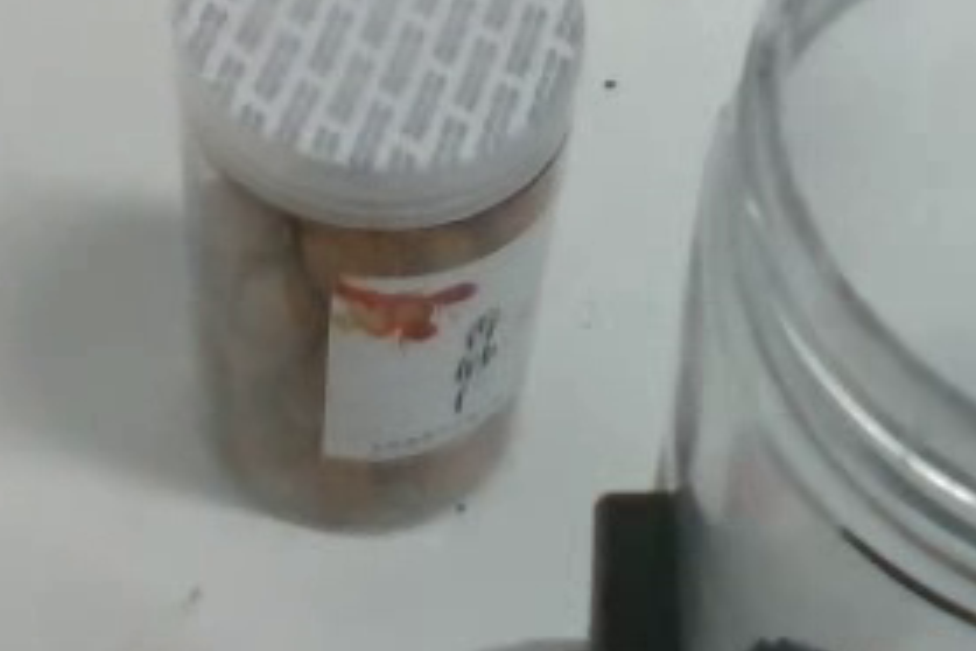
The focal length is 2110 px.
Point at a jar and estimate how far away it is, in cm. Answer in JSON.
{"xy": [379, 22], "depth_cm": 32.9}
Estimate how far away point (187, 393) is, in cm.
42.4
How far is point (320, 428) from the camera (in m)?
0.380
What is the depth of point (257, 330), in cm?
36.2
